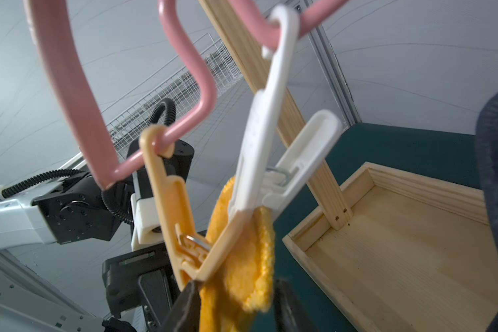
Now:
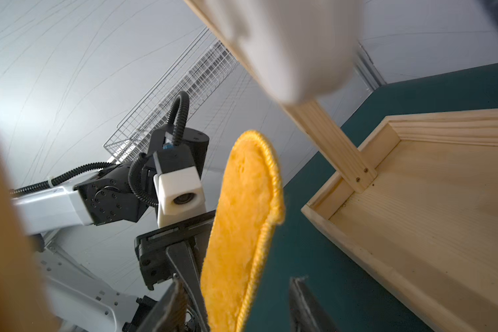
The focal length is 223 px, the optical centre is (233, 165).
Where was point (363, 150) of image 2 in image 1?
[344, 190]
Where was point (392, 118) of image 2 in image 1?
[371, 165]
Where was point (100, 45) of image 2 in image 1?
[82, 26]
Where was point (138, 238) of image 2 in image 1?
moved
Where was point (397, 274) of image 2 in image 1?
[376, 329]
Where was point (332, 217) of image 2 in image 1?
[309, 249]
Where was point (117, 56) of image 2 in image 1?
[101, 42]
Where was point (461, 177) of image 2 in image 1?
[425, 235]
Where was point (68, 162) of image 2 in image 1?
[25, 151]
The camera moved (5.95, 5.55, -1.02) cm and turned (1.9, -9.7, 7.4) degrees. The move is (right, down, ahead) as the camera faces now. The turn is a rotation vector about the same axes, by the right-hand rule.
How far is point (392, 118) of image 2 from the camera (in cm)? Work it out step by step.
Same point in image 1: (371, 165)
Lens distortion: small
Without the rotation = (371, 165) rotated by (-1.9, 9.7, -7.4) degrees = (429, 150)
Disparity in x = 429 - 392 = 37 px
Pixels from centre = 429 - 233 = 196 px
Depth = (focal length * move right - pixels from centre * move ahead) / disparity = (223 * 5.95 - 196 * (-1.02)) / 37 = (1326.85 - (-199.92)) / 37 = 1526.77 / 37 = 41.3 cm
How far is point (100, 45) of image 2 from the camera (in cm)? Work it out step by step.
Same point in image 1: (82, 26)
Lens distortion: small, but non-square pixels can throw off triangulation
Depth by eye ≈ 58.8 cm
